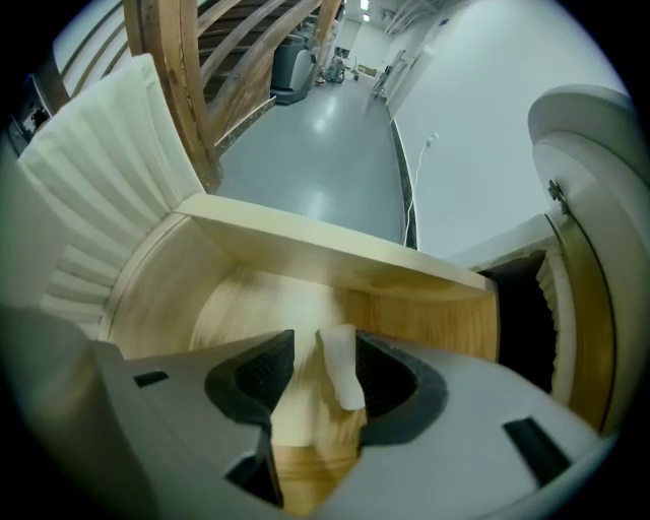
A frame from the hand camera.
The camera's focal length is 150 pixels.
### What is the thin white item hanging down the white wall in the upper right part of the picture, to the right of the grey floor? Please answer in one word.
Cable

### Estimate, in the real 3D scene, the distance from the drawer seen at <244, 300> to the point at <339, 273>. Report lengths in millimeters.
about 104 mm

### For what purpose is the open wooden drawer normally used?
Storing items

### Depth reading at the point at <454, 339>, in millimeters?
about 130 mm

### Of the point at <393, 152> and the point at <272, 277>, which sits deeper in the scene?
the point at <393, 152>

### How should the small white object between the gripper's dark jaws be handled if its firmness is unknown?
Grip it gently

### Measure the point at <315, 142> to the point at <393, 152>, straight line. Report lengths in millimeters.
about 836 mm

